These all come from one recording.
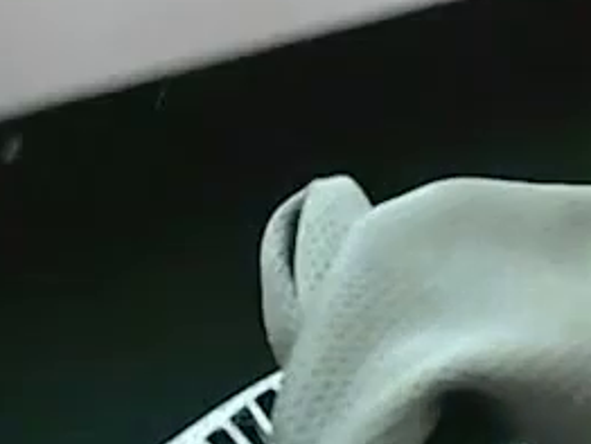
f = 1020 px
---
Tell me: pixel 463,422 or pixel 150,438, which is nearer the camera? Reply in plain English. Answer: Between pixel 463,422 and pixel 150,438, the one more in the foreground is pixel 463,422.
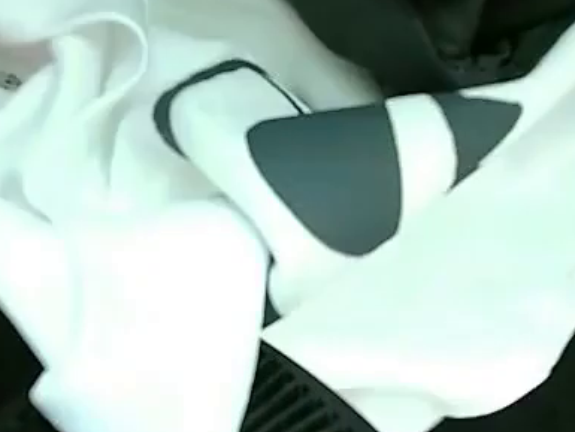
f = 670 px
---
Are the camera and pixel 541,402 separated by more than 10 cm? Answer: yes
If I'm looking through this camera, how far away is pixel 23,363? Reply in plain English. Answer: Looking through the camera, pixel 23,363 is about 19.6 cm away.
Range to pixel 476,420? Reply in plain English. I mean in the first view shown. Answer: Pixel 476,420 appears at a camera distance of 11.1 cm.
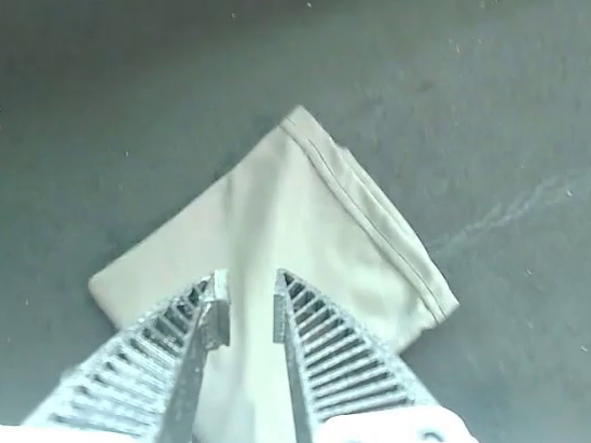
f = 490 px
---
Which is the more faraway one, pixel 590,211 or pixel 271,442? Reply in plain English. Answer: Of pixel 590,211 and pixel 271,442, the more remote from the camera is pixel 590,211.
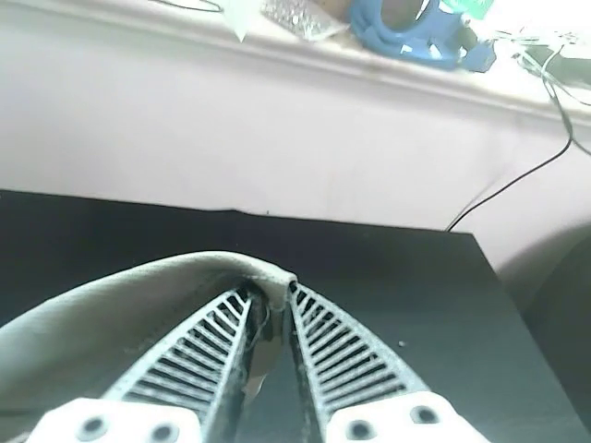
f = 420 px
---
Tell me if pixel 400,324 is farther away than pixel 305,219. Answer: no
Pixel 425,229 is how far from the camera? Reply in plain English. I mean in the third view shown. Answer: The estimated depth of pixel 425,229 from the camera is 34.3 cm.
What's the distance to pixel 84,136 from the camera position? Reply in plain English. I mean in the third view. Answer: Relative to the camera, pixel 84,136 sits at a depth of 32.2 cm.
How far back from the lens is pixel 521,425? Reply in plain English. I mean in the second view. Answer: The depth of pixel 521,425 is 20.7 cm.
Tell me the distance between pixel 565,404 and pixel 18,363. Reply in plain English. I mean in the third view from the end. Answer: The 3D distance between pixel 565,404 and pixel 18,363 comes to 16.5 cm.
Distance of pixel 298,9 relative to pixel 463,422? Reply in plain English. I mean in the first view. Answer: Straight-line distance, pixel 463,422 to pixel 298,9: 42.2 cm.
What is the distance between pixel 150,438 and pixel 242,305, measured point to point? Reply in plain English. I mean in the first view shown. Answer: Going straight from pixel 150,438 to pixel 242,305 covers 8.8 cm.
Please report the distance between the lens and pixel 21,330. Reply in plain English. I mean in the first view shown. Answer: Pixel 21,330 appears at a camera distance of 57.2 cm.
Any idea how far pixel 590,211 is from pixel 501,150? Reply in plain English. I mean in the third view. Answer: Taking depth into account, pixel 590,211 and pixel 501,150 are 7.4 cm apart.
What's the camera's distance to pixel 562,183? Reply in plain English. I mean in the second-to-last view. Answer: The distance from the camera to pixel 562,183 comes out to 35.6 cm.
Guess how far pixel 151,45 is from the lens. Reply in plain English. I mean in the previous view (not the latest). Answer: Pixel 151,45 is at a depth of 33.4 cm.
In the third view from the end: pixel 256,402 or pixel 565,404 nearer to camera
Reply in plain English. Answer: The nearer to the camera, of pixel 256,402 and pixel 565,404, is pixel 256,402.
